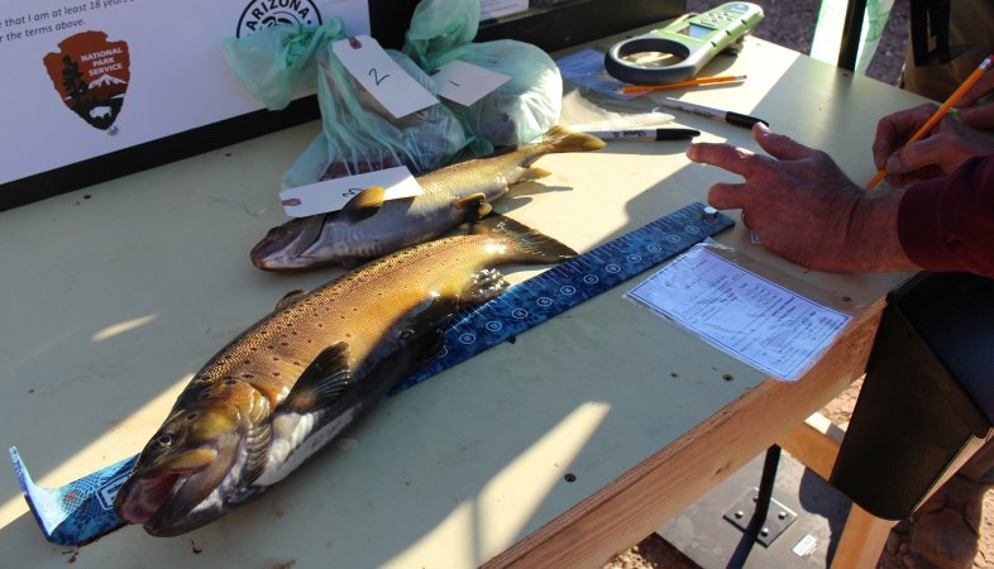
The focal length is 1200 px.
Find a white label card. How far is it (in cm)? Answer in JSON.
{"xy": [347, 191], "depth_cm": 107.2}
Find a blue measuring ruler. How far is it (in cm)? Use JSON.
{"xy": [460, 345], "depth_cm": 95.4}
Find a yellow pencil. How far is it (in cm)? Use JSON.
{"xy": [941, 111], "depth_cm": 114.1}
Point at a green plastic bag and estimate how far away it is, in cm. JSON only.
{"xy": [342, 106], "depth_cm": 116.2}
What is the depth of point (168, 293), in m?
0.999
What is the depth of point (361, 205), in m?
1.034
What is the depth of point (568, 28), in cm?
142.1
